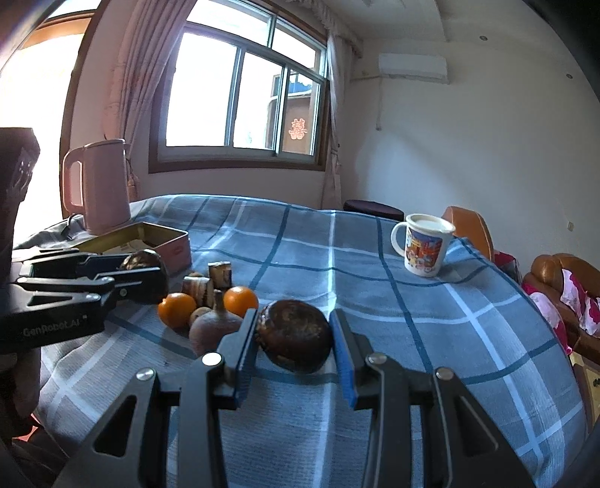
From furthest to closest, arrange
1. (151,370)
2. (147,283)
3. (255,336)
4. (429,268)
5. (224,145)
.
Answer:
1. (224,145)
2. (429,268)
3. (147,283)
4. (255,336)
5. (151,370)

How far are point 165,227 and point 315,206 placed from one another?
228.4cm

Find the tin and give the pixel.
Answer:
[158, 240]

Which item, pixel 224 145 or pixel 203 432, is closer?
pixel 203 432

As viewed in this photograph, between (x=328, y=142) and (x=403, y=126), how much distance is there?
2.877 feet

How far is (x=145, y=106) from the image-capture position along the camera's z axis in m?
0.787

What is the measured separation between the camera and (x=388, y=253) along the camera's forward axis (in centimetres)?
44.0

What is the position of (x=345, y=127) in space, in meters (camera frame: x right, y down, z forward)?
(0.629, -1.566, 2.404)

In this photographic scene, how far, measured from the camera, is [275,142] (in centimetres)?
184.7

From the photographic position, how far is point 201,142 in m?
1.348

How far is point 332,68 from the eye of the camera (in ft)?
5.758

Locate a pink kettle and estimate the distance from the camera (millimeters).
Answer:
(101, 184), 379 millimeters

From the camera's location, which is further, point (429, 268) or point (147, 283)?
point (429, 268)

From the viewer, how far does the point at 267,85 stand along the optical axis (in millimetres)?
1561

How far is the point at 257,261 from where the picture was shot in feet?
1.214

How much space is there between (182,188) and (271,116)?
1060 mm

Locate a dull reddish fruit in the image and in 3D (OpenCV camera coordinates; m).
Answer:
(214, 329), at (-0.059, 0.054, 0.159)

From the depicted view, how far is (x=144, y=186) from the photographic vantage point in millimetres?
1053

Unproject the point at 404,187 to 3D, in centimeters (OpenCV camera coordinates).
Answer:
(121.3, -75.3, 220.2)

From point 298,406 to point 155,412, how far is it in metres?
0.118
